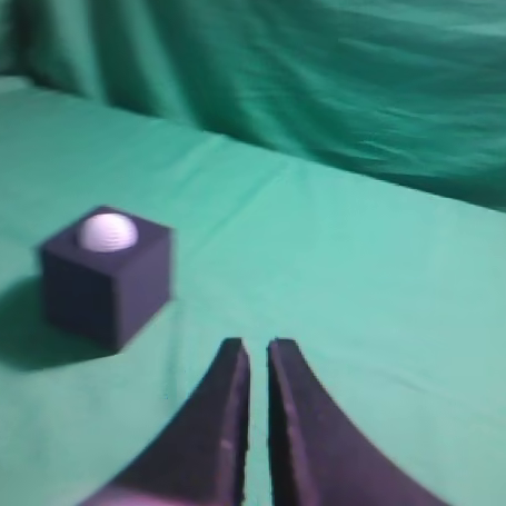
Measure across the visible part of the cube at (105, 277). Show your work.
Real size ≈ 11.8 cm
Endpoints: (39, 255), (169, 299)
Size in the image = √((169 − 39)² + (299 − 255)²) = 137 px
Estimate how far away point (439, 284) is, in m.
0.571
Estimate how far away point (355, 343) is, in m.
0.485
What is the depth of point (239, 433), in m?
0.081
